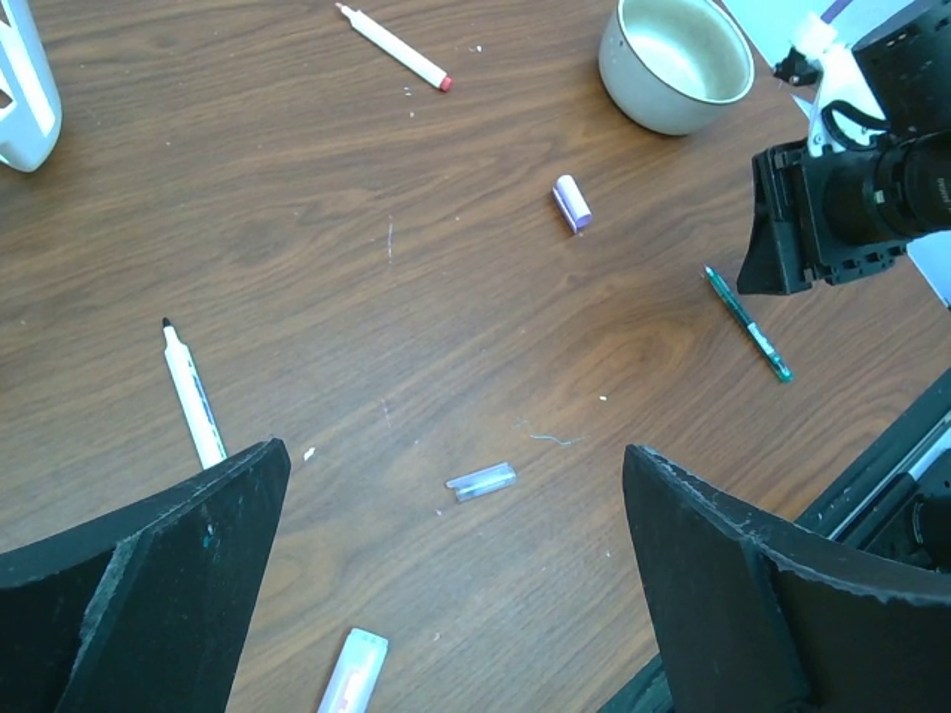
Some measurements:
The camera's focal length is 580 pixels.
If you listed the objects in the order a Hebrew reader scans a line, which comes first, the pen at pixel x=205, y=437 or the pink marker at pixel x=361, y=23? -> the pink marker
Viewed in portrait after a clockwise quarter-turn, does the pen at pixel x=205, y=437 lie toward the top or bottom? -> top
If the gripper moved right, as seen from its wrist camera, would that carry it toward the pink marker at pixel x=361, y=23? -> no
